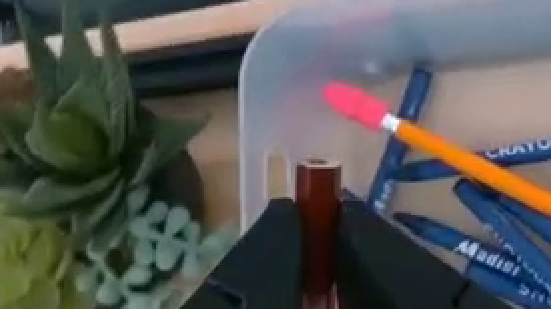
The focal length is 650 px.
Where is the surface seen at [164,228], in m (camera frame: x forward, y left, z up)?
(0.235, 0.040, -0.026)

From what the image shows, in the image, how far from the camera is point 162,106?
306 mm

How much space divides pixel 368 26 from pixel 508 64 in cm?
6.7

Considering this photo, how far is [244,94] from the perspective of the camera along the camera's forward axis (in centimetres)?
20.5

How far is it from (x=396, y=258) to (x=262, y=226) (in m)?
0.020

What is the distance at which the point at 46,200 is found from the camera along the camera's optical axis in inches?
8.89

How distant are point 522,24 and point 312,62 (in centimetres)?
7.2

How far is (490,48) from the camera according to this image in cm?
23.7

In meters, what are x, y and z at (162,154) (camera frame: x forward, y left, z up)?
(0.226, 0.039, 0.000)

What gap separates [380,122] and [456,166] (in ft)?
0.103

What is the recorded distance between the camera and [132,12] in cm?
75.1

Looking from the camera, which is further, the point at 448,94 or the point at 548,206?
the point at 448,94

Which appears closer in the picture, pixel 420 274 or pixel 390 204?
pixel 420 274

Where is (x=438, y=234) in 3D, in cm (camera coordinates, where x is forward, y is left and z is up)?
(24.4, -6.0, -2.9)

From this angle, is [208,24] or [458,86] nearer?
[458,86]

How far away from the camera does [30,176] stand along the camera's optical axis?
22.2 centimetres

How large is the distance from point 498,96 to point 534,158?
1.12 inches

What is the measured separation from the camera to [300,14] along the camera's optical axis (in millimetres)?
201

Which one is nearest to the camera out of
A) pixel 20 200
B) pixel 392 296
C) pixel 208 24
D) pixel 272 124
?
pixel 392 296

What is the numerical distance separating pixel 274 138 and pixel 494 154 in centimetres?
8.3

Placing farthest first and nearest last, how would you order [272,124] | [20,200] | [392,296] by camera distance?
1. [20,200]
2. [272,124]
3. [392,296]

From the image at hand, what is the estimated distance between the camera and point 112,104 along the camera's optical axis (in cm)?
20.8

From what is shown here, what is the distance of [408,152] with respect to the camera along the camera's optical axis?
25.5 cm
